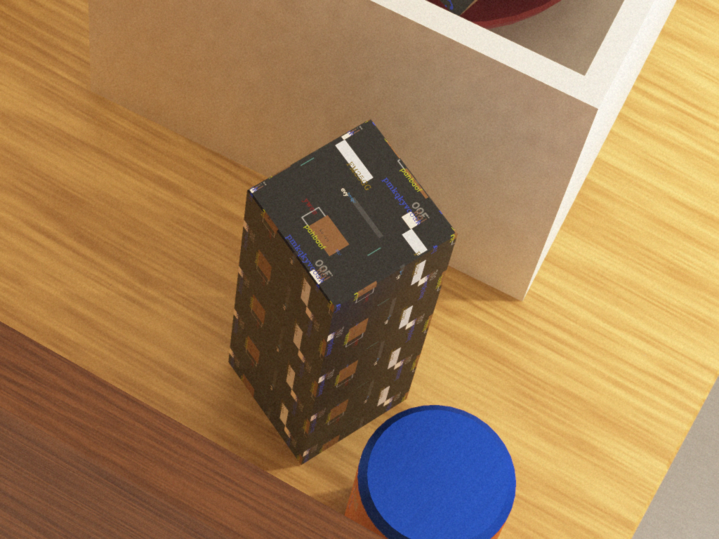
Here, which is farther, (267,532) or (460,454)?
(460,454)

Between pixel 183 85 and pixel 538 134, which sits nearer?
pixel 538 134

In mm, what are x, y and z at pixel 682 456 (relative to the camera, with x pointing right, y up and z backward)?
(306, -177, -2225)

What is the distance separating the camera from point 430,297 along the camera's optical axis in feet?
3.570

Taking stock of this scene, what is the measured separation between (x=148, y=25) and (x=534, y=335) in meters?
0.260

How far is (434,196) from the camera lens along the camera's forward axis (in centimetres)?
119.3

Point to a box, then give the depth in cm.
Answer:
[336, 288], 101.6 cm

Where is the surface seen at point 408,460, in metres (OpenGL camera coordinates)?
(0.023, -0.089, -1.090)

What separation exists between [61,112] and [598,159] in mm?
293

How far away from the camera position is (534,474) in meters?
1.210

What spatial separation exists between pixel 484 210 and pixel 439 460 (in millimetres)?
150

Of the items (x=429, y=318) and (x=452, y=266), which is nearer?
(x=429, y=318)

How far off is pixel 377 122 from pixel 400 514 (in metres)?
0.200

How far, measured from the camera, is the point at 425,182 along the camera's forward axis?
1.185 metres

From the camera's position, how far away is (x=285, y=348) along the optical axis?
43.74 inches

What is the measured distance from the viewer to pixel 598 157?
128.8cm

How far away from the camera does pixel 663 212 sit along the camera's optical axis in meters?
1.278

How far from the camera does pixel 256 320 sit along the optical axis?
1129 millimetres
